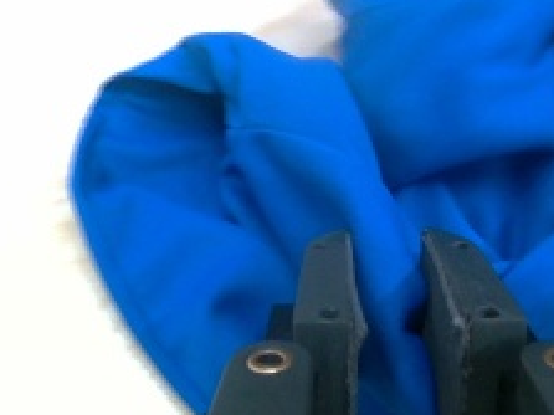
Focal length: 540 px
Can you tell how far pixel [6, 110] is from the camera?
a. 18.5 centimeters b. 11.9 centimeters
a.
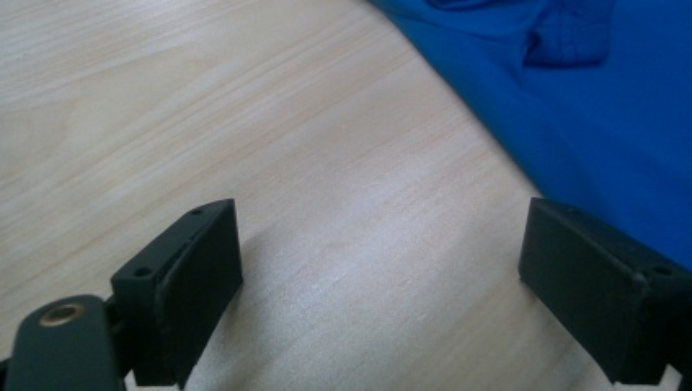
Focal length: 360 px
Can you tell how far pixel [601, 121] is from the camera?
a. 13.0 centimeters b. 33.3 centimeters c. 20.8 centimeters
a.
